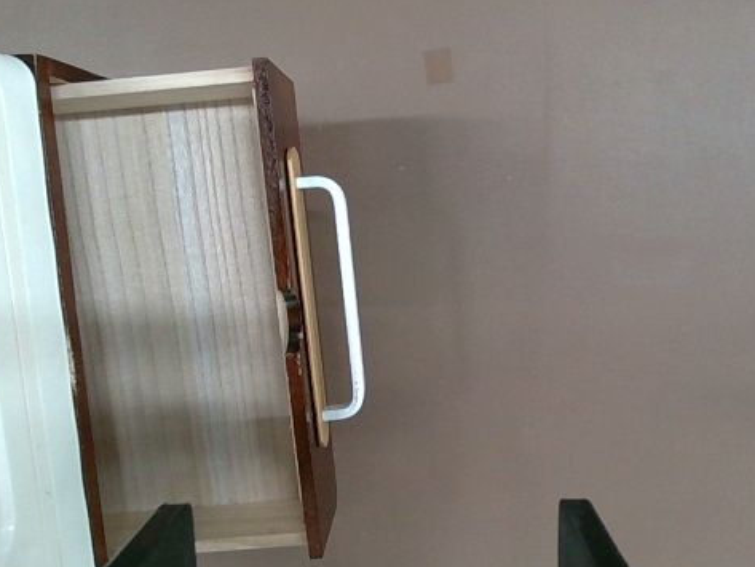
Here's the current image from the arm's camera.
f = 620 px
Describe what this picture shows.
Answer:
An open, empty wooden drawer with a dark brown front and a white handle sticks out from beneath a white surface on the left, against a plain brownish-grey background, with two dark gripper fingers at the bottom edge.
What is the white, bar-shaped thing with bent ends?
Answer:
It is a handle.
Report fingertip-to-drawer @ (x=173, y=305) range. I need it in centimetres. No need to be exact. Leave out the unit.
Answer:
31
